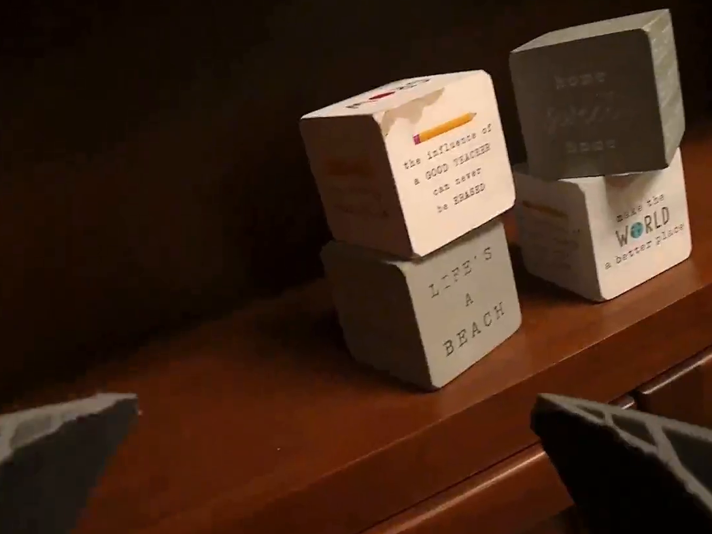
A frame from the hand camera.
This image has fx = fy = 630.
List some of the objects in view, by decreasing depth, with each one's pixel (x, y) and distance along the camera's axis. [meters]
white cube block: [597, 238], 0.352 m
gray cube block: [601, 97], 0.327 m
white cube block: [423, 322], 0.322 m
white cube block: [408, 168], 0.300 m

